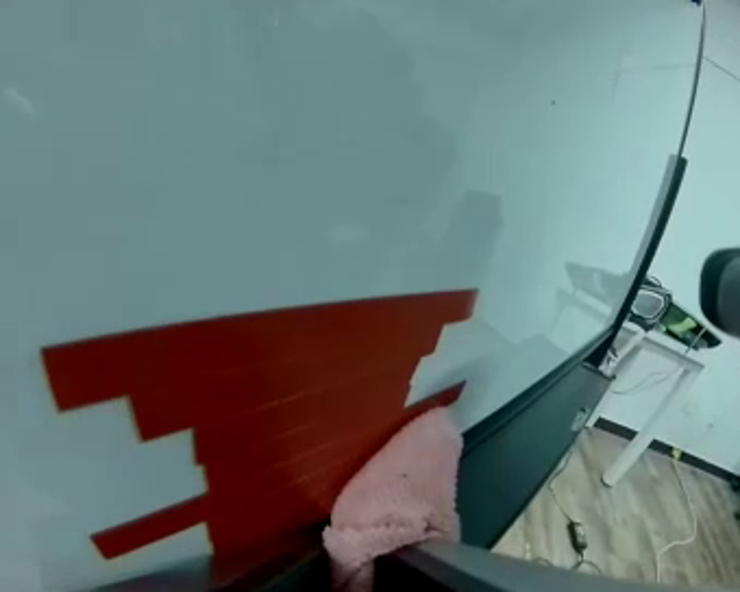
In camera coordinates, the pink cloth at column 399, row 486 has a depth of 91 mm.
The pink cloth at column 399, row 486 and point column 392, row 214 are 80 mm apart.
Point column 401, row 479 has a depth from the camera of 92 mm.
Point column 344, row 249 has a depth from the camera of 80 mm.
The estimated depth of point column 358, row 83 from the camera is 67 mm.
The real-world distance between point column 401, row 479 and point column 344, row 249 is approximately 71 mm.
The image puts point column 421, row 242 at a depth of 97 mm.
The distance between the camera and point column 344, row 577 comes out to 75 mm.
